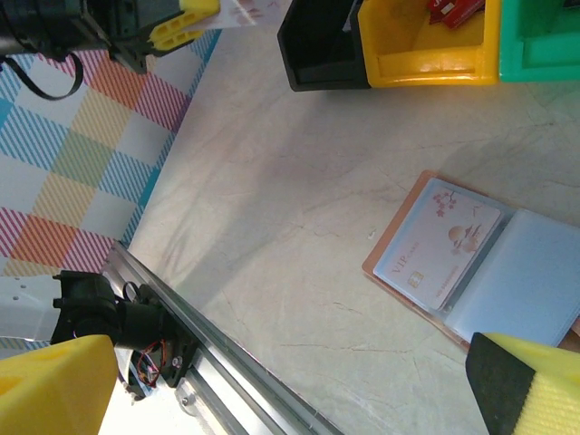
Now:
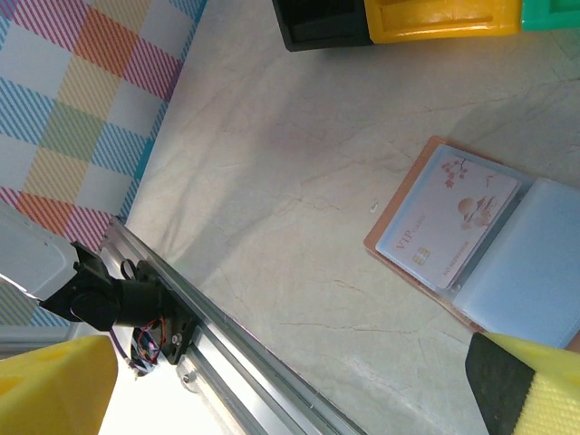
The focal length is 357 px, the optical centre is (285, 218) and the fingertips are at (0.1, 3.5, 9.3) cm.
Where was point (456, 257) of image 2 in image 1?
[447, 280]
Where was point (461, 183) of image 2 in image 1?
[451, 213]
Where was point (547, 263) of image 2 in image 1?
[528, 284]
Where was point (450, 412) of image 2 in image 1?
[444, 429]
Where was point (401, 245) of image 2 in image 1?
[396, 269]
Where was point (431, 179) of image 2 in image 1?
[424, 209]
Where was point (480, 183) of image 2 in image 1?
[468, 213]
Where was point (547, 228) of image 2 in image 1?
[527, 253]
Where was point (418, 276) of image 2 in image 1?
[412, 298]
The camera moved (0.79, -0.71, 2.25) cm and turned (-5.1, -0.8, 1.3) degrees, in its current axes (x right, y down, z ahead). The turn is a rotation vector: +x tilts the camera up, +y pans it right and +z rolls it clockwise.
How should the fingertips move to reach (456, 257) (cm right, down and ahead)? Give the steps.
Match in image 1: (447, 280)
Lens distortion: small
Without the rotation = (447, 280) rotated by (5.1, 0.8, -1.3) degrees = (452, 244)
Shift in y = 244 − 257 = -13 px
Pixels from centre = 244 − 218 = 26 px
Depth = (focal length × move down − pixels from centre × move ahead) ÷ shift = (357 × (-0.71) − 26 × 2.25) ÷ (-13) = (-253.47 − 58.5) ÷ (-13) = -311.97 ÷ (-13) = 24.0 cm
Right of the camera = (x − centre x) × depth ÷ focal length = (456 − 285) × 24.0 ÷ 357 = 11.5 cm
Down from the camera = (y − centre y) × depth ÷ focal length = (257 − 218) × 24.0 ÷ 357 = 2.6 cm
Offset = (right, down, depth) − fingertips = (11.5, 2.6, 24.0) − (0.1, 3.5, 9.3) = (11.4, -0.9, 14.7) cm
Between the fingers? no
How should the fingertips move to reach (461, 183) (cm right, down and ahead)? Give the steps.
Match in image 1: (451, 213)
Lens distortion: small
Without the rotation = (451, 213) rotated by (5.1, 0.8, -1.3) degrees = (458, 177)
Shift in y = 177 − 183 = -6 px, too small to triangulate
Depth ≈ 25.0 cm
Right of the camera = (x − centre x) × depth ÷ focal length = (461 − 285) × 25.0 ÷ 357 = 12.3 cm
Down from the camera = (y − centre y) × depth ÷ focal length = (183 − 218) × 25.0 ÷ 357 = -2.5 cm
Offset = (right, down, depth) − fingertips = (12.3, -2.5, 25.0) − (0.1, 3.5, 9.3) = (12.2, -6.0, 15.7) cm
Between the fingers? no
